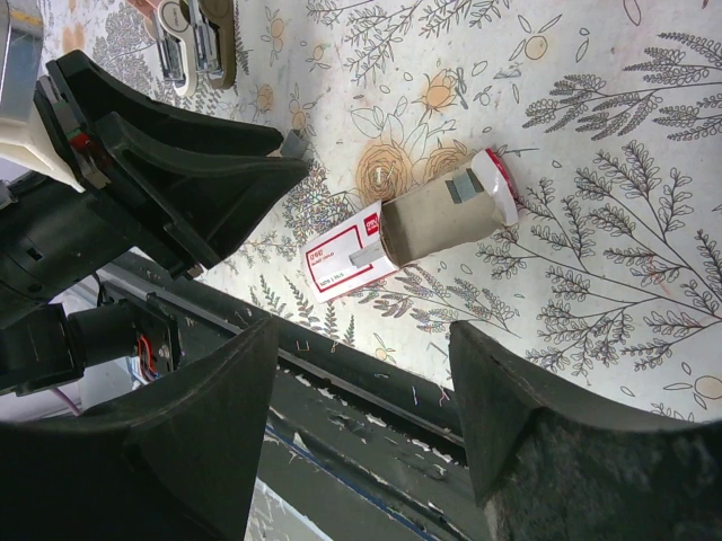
depth of the box	21.1 centimeters
the box est. width	3.3 centimeters
